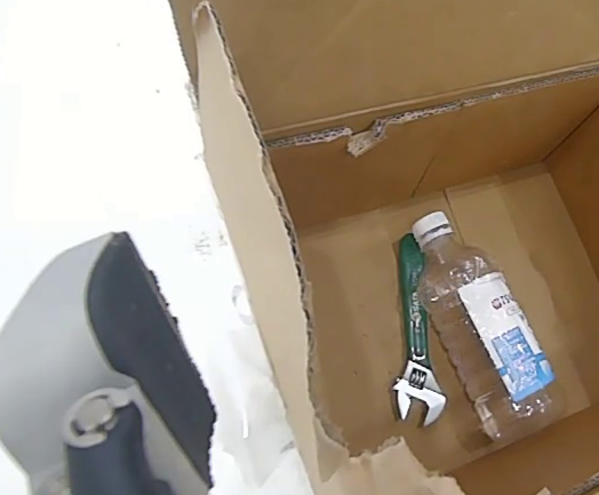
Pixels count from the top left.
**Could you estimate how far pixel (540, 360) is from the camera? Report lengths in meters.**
0.371 m from the camera.

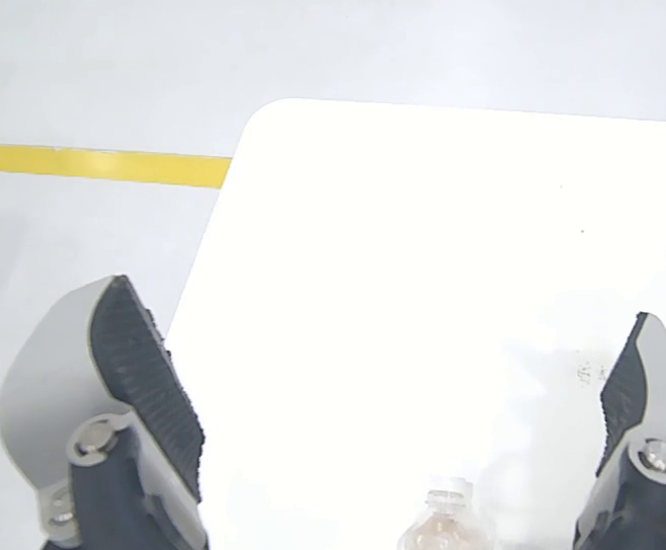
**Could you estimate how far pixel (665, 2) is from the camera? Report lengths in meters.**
1.259 m from the camera.

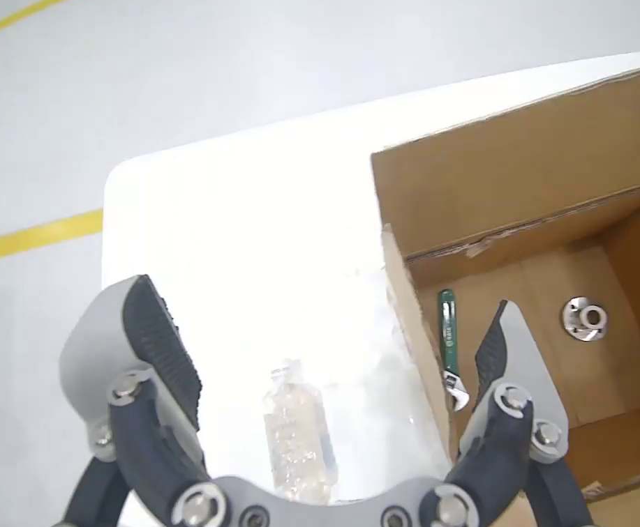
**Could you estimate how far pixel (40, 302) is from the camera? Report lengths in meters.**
1.283 m from the camera.

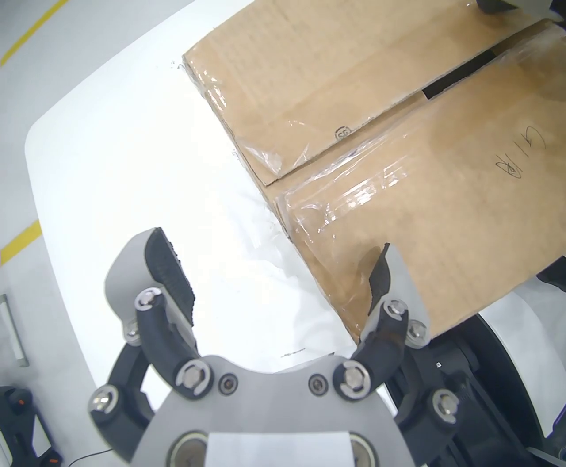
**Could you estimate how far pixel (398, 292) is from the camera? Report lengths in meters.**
0.089 m from the camera.

